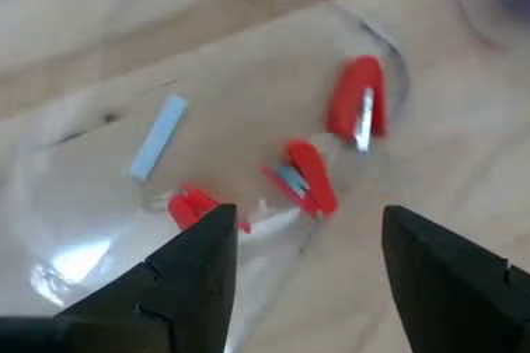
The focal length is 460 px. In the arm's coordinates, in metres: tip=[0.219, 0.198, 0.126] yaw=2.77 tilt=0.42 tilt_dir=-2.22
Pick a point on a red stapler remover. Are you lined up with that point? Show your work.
Red stapler remover: pixel (355, 122)
Spot straight below the gripper: (261, 204)
Error right in the image ≈ 0.048 m
Error up in the image ≈ 0.042 m
Image right, in the arm's axes = (cos(yaw), sin(yaw)) = (cos(2.77), sin(2.77)) = (-0.932, 0.363)
Image up, in the arm's axes = (-sin(yaw), cos(yaw)) = (-0.363, -0.932)
Move = error right · image right + error up · image up = 0.048 · (-0.932, 0.363) + 0.042 · (-0.363, -0.932) = (-0.060, -0.022) m
New position = tip + move = (0.219, 0.198) + (-0.060, -0.022) = (0.159, 0.176) m
Length of the move = √((-0.060)² + (-0.022)²) = 0.064 m
Lined up (within 0.02 m)? 0.064 ≥ 0.02, so no
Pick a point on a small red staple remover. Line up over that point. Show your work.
Small red staple remover: pixel (299, 175)
Spot straight below the gripper: (261, 204)
Error right in the image ≈ 0.019 m
Error up in the image ≈ 0.015 m
Image right, in the arm's axes = (cos(yaw), sin(yaw)) = (cos(2.77), sin(2.77)) = (-0.932, 0.363)
Image up, in the arm's axes = (-sin(yaw), cos(yaw)) = (-0.363, -0.932)
Move = error right · image right + error up · image up = 0.019 · (-0.932, 0.363) + 0.015 · (-0.363, -0.932) = (-0.023, -0.007) m
New position = tip + move = (0.219, 0.198) + (-0.023, -0.007) = (0.196, 0.191) m
Length of the move = √((-0.023)² + (-0.007)²) = 0.024 m
Already lined up (within 0.02 m)? 0.024 ≥ 0.02, so no
